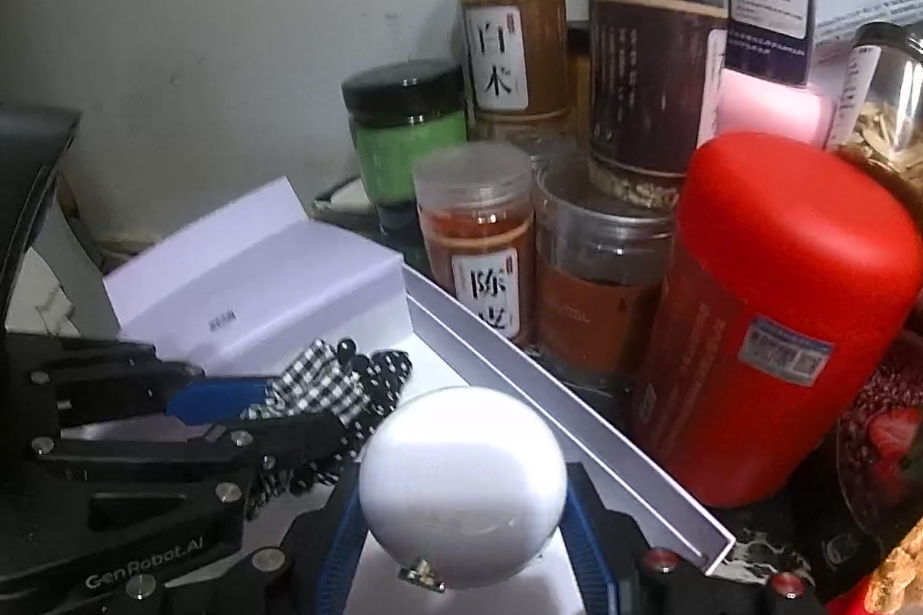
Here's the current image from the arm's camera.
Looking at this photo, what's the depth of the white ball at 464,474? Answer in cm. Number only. 9.4
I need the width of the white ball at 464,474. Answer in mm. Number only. 47
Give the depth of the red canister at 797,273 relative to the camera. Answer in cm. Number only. 9.9
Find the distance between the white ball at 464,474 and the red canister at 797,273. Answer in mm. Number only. 105
